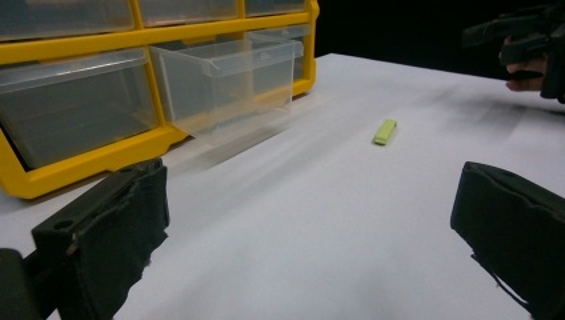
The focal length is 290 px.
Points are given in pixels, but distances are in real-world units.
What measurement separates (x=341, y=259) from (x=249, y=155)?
0.511 feet

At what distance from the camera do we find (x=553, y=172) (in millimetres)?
275

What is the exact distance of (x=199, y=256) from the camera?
193 millimetres

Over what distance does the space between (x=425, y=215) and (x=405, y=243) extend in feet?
0.128

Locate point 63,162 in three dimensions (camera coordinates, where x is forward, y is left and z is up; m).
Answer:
(0.247, 0.189, -0.001)

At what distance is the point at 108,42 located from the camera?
0.240 meters

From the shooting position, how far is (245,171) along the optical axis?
0.924 ft

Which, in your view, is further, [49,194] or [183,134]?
[183,134]

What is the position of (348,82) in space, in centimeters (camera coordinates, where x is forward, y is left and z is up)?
(53.3, -12.1, 14.5)

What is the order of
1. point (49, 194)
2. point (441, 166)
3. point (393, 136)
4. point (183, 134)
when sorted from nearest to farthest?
point (49, 194) → point (441, 166) → point (183, 134) → point (393, 136)

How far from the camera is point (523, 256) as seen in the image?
2.71 inches

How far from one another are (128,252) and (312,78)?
16.85 inches

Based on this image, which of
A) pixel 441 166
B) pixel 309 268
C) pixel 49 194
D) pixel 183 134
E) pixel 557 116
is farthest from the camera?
pixel 557 116

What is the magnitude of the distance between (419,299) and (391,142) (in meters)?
0.200

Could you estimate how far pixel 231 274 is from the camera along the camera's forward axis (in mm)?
182

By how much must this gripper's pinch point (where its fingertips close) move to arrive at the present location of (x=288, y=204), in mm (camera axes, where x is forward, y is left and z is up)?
(126, 5, -29)

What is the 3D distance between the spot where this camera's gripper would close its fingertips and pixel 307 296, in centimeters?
9.1

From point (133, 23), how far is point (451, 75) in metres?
0.555

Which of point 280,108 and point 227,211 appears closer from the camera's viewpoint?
point 227,211

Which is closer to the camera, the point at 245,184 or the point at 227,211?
the point at 227,211

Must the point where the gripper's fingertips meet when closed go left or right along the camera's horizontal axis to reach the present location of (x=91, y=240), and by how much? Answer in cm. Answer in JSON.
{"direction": "left", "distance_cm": 4.9}

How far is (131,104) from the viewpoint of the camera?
0.901 ft

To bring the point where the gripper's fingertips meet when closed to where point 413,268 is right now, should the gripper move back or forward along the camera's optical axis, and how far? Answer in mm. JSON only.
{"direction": "forward", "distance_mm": 71}

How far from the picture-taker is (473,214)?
0.083 metres

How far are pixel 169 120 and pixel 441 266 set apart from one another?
10.74 inches

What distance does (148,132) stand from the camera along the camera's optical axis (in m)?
0.296

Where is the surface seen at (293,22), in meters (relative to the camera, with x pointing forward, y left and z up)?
(0.396, -0.015, 0.190)
